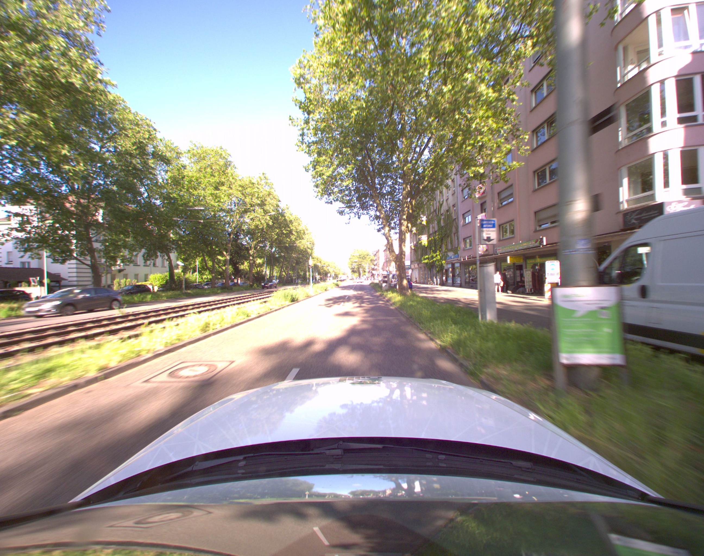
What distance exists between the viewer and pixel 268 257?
221 feet

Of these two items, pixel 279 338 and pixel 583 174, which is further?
pixel 279 338

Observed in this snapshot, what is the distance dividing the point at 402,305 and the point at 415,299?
7.19 ft

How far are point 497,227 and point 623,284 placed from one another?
324 cm

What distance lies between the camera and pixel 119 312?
15.6 meters

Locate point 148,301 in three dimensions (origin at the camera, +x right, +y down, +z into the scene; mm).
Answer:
(-18493, 2200, 23383)

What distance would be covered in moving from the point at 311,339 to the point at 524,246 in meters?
18.5

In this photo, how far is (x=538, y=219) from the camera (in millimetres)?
18373

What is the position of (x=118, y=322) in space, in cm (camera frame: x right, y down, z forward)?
(-1055, 203, 1166)

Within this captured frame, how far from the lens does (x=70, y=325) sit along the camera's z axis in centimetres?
1071

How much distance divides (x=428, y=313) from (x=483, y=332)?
3.13 m

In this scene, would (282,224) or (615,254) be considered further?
(282,224)

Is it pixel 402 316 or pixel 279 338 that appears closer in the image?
pixel 279 338

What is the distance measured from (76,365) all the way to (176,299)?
2651 cm

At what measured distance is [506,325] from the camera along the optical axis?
6009 millimetres

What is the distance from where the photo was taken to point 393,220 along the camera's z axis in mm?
20945

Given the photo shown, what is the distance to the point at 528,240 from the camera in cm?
1942

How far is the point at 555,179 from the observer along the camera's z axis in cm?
323

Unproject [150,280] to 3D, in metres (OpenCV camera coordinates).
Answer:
(-38.87, 0.80, 49.61)

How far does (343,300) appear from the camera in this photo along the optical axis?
17.8 meters

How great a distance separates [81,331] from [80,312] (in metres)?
8.58

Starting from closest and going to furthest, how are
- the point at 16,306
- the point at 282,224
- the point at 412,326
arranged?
the point at 412,326, the point at 16,306, the point at 282,224

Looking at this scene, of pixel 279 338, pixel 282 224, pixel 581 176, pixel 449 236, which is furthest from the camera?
pixel 282 224
